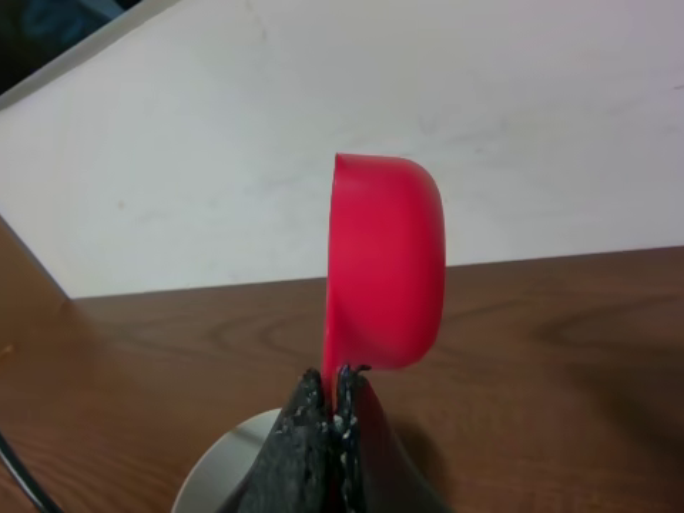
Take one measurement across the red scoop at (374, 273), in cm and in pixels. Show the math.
Actual size ≈ 2.4 cm
Endpoints: (328, 271), (444, 277)
Size in the image = sqrt((444 - 328)^2 + (277 - 271)^2) = 116 px
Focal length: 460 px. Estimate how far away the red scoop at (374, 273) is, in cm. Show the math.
Distance = focal length * actual size / size in the image = 460 * 2.4 / 116 = 9.5 cm
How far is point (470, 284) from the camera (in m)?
0.477
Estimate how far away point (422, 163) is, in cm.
46.4
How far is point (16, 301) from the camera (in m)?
0.908
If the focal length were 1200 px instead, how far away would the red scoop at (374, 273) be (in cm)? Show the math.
Distance = focal length * actual size / size in the image = 1200 * 2.4 / 116 = 24.8 cm
